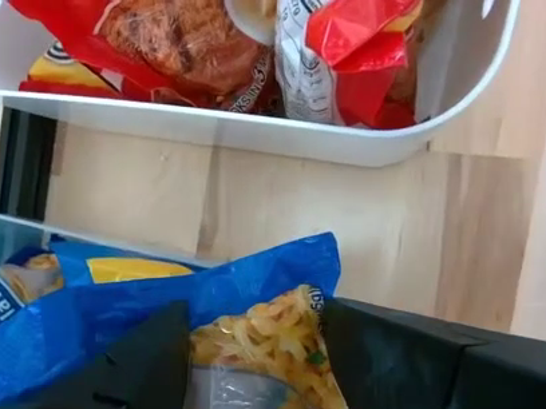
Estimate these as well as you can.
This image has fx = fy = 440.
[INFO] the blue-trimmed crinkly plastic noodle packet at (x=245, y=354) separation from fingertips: 1.3 centimetres.
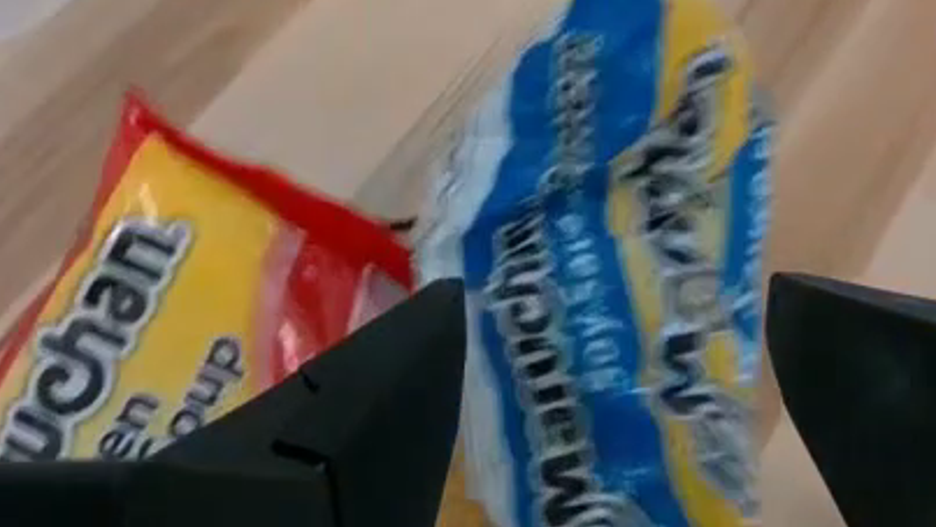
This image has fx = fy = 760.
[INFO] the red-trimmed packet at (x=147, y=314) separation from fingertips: 9.2 centimetres.
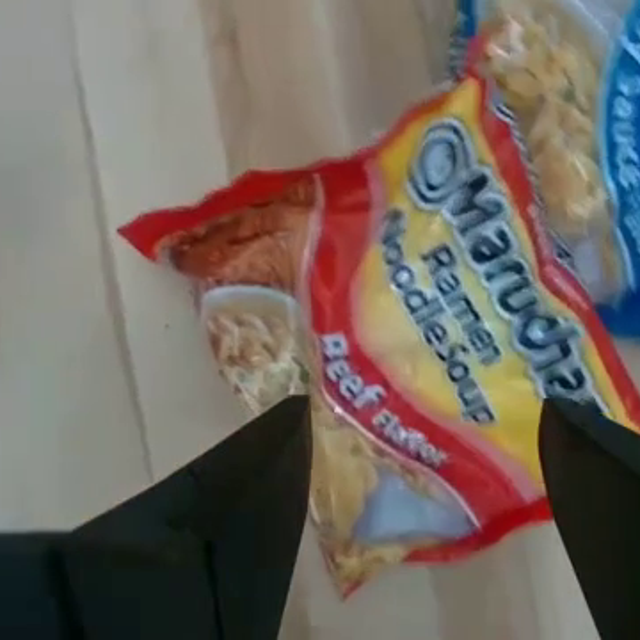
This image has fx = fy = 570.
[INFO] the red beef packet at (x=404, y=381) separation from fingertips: 4.7 centimetres.
